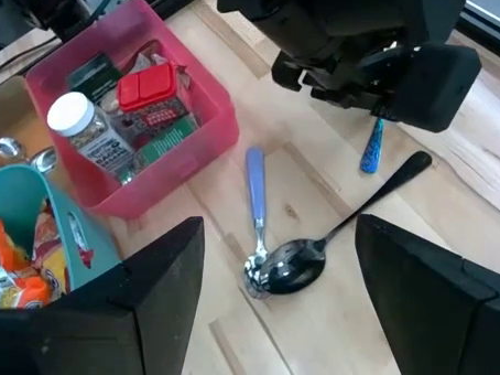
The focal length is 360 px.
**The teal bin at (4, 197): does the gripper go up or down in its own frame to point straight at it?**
down

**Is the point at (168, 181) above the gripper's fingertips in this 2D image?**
yes

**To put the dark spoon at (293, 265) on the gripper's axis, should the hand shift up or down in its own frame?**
down

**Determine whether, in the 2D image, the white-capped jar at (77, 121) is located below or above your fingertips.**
above

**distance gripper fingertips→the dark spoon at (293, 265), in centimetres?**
22.5 cm

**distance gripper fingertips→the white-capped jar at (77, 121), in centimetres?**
30.9 cm

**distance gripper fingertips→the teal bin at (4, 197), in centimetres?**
34.6 cm

